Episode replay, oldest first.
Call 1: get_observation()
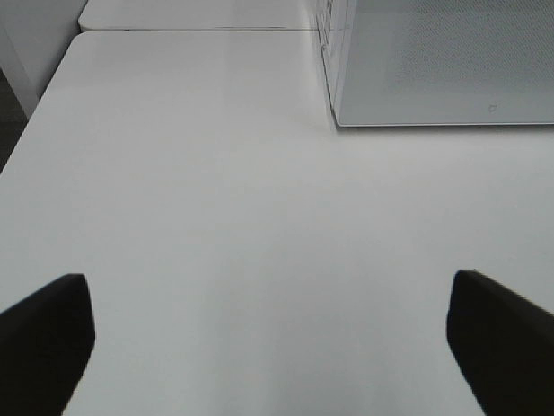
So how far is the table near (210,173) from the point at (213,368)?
~0.208 m.
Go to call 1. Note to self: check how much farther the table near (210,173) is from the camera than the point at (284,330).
~0.115 m.
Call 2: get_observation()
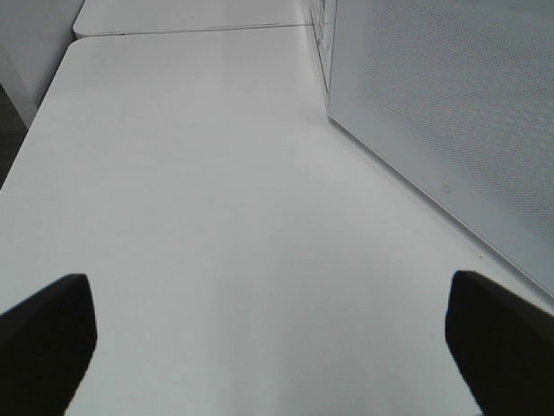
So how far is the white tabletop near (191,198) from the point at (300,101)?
~0.198 m.
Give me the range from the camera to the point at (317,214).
~0.449 m.
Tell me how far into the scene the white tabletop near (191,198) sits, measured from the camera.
~0.466 m.
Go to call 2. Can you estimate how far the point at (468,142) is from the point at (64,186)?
~0.408 m.
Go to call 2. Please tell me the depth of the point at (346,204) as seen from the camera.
~0.455 m.
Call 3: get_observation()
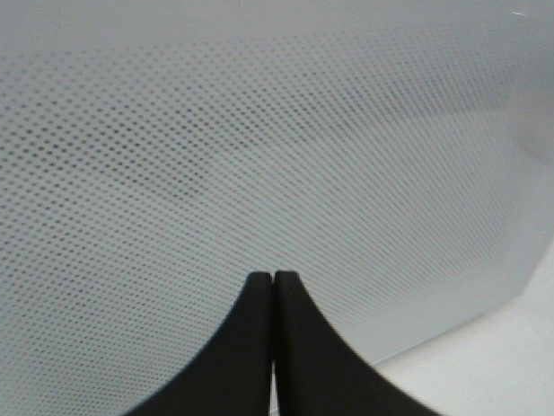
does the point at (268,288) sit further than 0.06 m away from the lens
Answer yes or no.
Yes.
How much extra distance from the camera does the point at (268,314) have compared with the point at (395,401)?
~0.031 m.
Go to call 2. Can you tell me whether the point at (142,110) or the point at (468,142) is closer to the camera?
The point at (468,142).
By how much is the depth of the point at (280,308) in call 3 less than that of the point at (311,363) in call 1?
0.247 m.
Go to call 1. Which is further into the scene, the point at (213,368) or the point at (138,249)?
The point at (138,249).
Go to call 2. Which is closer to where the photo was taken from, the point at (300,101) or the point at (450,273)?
The point at (450,273).
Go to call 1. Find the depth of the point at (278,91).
~0.574 m.
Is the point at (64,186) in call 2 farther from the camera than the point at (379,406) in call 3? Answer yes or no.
Yes.
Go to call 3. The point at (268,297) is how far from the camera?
~0.102 m.
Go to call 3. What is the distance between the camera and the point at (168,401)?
~0.063 m.
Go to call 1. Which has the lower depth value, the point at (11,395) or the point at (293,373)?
The point at (11,395).
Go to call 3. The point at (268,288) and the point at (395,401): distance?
~0.047 m.
